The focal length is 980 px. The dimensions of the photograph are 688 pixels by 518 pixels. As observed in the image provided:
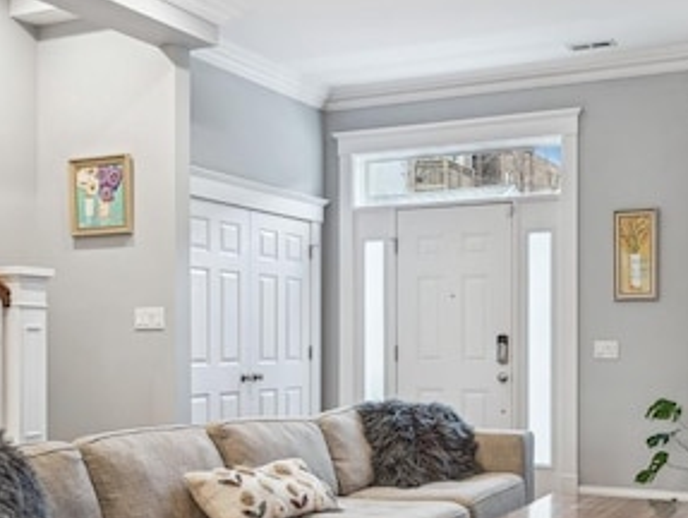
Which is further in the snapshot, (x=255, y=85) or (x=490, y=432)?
(x=255, y=85)

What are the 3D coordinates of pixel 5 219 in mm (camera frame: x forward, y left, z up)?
(5682, 1860, 208)

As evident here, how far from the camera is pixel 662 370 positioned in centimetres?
578

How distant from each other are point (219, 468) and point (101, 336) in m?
1.99

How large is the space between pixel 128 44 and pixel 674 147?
10.5 ft

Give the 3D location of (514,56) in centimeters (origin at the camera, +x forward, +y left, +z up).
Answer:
(613, -106, 125)

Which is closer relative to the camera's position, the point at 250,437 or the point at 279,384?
the point at 250,437

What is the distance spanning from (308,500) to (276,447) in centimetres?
38

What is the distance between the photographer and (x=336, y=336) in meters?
6.87

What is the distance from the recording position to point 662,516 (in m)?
3.55

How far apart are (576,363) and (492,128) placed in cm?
162

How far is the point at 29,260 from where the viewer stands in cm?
580

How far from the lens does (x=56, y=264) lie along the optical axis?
5.72 metres

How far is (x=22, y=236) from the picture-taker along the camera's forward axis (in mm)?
5772

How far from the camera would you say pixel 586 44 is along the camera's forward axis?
229 inches

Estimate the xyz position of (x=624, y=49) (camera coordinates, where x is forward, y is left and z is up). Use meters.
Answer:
(5.88, -1.69, 1.26)

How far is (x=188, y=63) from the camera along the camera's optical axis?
5.44m

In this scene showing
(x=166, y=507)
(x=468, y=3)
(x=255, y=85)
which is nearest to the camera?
(x=166, y=507)

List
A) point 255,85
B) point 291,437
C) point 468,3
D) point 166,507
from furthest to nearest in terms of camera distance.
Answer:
point 255,85 → point 468,3 → point 291,437 → point 166,507

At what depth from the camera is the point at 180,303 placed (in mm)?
5276

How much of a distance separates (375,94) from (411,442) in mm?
3071

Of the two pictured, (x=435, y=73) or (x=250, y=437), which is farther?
(x=435, y=73)

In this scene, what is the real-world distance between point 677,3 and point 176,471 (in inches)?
138
